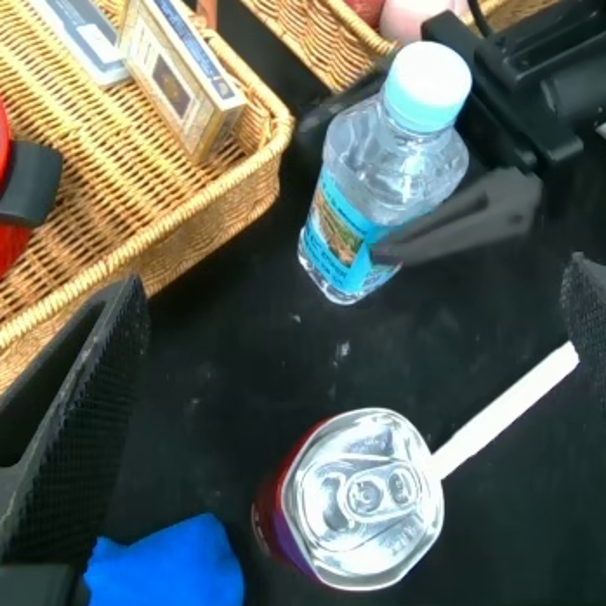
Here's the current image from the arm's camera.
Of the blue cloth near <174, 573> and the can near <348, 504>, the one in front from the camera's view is the can.
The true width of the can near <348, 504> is 5.1 centimeters.
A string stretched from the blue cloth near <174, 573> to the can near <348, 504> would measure 12.0 centimeters.
